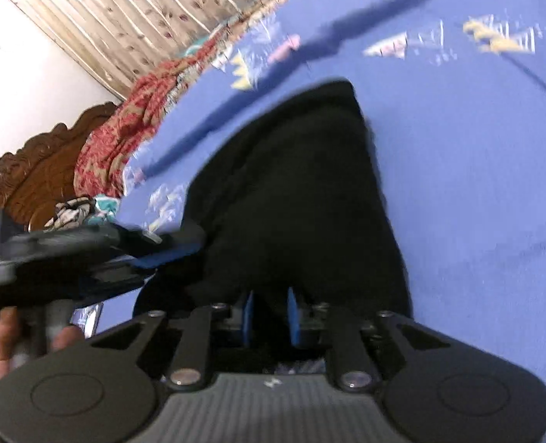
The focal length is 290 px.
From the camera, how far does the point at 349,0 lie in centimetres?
39.1

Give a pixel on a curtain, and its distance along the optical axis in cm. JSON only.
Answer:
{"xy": [142, 20], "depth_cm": 109.1}

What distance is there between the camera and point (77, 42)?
3.773 feet

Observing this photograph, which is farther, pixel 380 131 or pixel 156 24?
pixel 156 24

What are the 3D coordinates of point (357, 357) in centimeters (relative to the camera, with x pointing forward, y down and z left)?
(6.3, 3.3, -2.1)

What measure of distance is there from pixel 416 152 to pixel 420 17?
0.319 meters

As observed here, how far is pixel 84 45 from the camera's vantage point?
3.868 ft

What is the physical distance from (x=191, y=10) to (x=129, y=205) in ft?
3.170

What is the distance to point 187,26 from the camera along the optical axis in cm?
112.0

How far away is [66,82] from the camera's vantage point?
112.5cm

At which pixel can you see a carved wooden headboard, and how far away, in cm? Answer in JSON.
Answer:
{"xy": [33, 171], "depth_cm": 85.1}

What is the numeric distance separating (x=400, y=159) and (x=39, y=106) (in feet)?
5.124

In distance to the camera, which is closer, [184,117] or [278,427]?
[278,427]

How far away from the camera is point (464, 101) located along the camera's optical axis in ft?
0.618

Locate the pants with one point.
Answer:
(301, 194)

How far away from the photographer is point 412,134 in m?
0.214

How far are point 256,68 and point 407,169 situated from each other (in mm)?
448

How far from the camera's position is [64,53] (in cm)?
111.6

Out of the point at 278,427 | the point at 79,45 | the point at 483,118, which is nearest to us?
the point at 278,427

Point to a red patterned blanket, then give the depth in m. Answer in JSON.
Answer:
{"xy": [122, 140], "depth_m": 0.924}

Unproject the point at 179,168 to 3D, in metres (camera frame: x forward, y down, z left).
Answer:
(0.641, -0.124, 0.216)

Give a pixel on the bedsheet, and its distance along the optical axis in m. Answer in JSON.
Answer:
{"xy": [490, 171], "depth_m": 0.143}
